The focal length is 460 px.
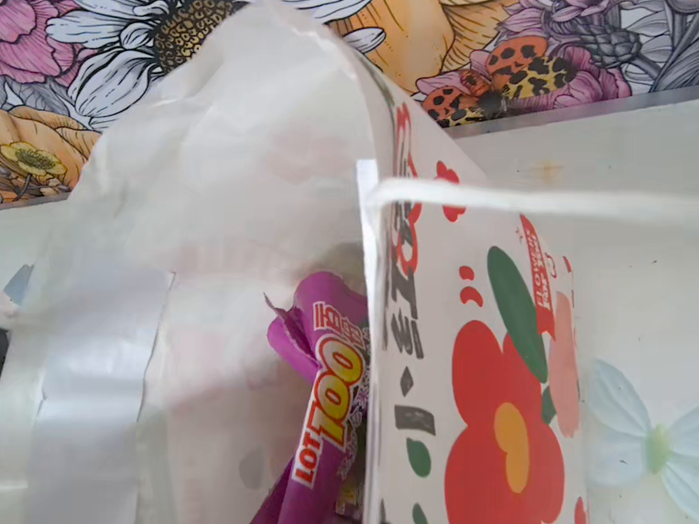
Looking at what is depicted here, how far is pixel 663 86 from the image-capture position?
1.515 feet

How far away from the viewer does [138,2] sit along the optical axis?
402 mm

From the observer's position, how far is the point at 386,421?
0.308ft

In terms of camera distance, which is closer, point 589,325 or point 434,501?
point 434,501

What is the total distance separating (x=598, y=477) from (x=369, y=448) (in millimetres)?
297

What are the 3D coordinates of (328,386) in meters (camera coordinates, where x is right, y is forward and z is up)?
(-0.009, 0.202, -0.052)

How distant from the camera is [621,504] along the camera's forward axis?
0.298 meters

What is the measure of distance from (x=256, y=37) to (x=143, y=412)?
0.542 ft

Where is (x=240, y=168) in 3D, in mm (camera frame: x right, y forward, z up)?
(-47, 202, 37)

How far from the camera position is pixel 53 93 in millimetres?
485

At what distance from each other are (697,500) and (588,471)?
2.62 inches

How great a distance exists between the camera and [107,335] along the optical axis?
22.0 cm

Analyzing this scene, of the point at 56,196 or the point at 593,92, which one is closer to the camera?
the point at 593,92

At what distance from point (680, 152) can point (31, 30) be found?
584 mm

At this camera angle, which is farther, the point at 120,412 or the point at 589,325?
the point at 589,325

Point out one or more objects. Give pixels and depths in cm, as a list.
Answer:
- purple packet [324, 393]: 19.9 cm

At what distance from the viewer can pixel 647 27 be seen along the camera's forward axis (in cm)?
40.8

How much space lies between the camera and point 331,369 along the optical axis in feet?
0.673
